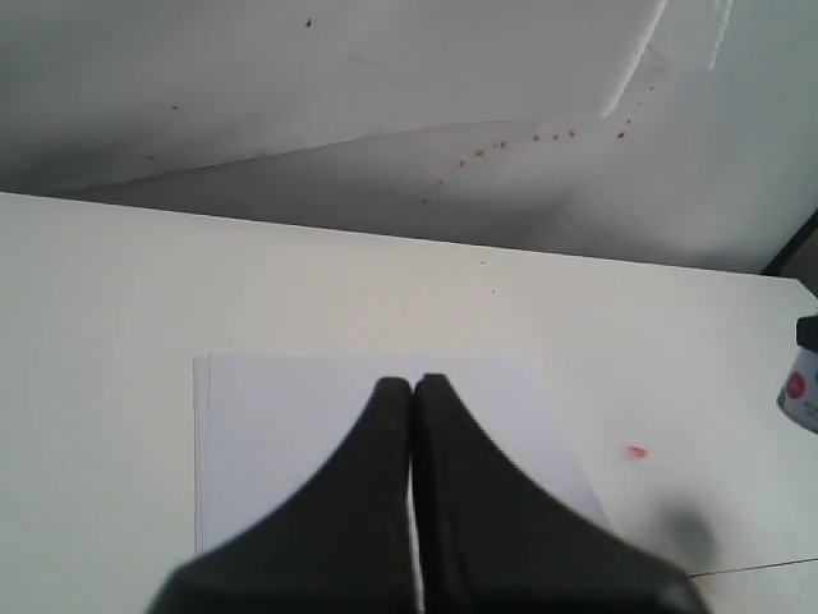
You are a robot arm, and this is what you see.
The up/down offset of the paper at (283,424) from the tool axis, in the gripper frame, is 7.6 inches down.
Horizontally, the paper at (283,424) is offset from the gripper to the left.
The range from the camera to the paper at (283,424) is 18.4 inches.
